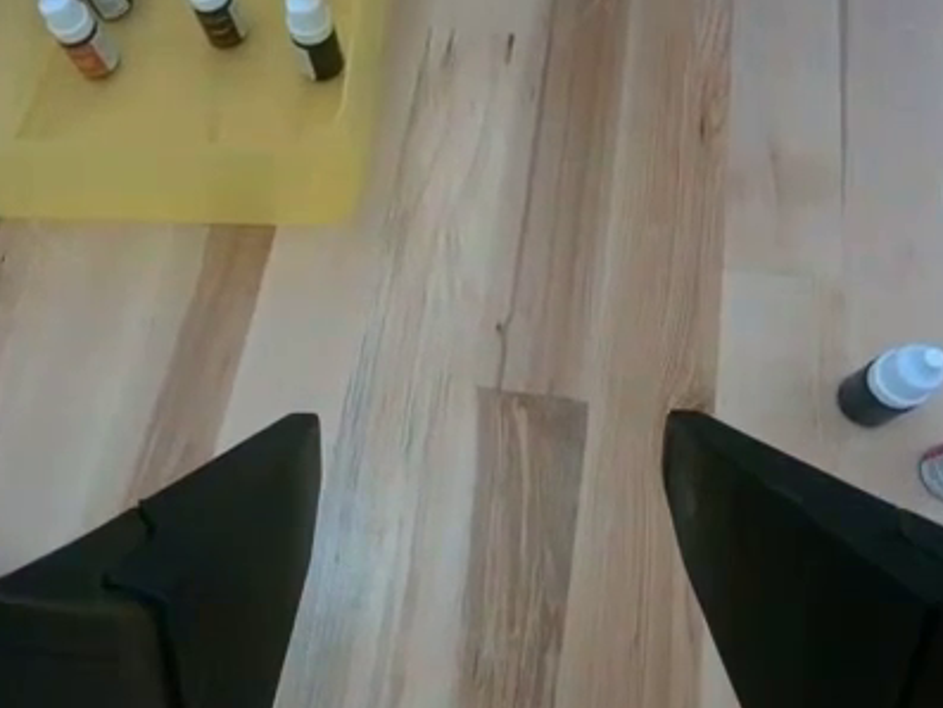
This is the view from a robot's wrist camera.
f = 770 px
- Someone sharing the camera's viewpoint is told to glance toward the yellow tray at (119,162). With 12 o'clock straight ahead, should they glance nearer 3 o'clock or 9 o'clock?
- 9 o'clock
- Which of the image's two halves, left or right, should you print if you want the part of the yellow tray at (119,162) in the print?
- Left
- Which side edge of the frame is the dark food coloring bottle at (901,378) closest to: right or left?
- Right
